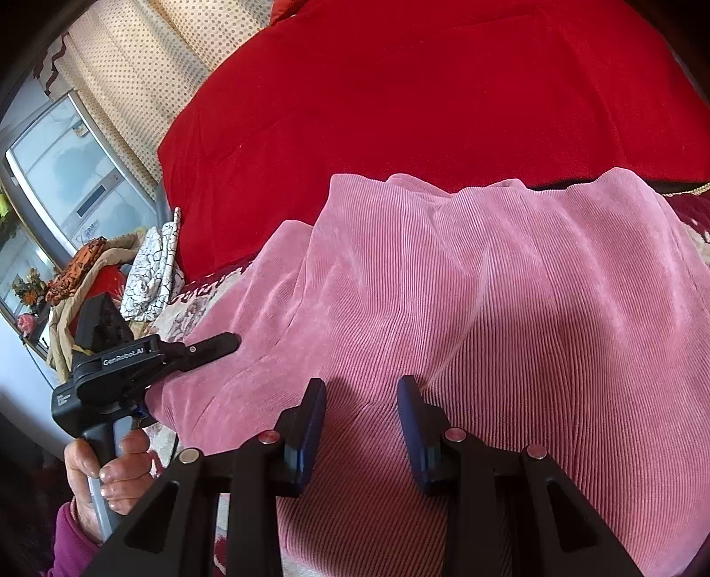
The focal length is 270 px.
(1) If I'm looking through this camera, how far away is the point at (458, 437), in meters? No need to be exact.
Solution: roughly 0.08 meters
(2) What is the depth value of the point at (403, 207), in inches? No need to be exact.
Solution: roughly 7 inches
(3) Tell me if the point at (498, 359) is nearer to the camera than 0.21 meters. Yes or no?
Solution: yes
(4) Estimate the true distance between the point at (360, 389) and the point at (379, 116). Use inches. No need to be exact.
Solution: roughly 14 inches
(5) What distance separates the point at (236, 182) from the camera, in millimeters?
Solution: roughly 487 millimeters
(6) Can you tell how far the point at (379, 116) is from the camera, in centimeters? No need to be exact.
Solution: roughly 31 centimeters
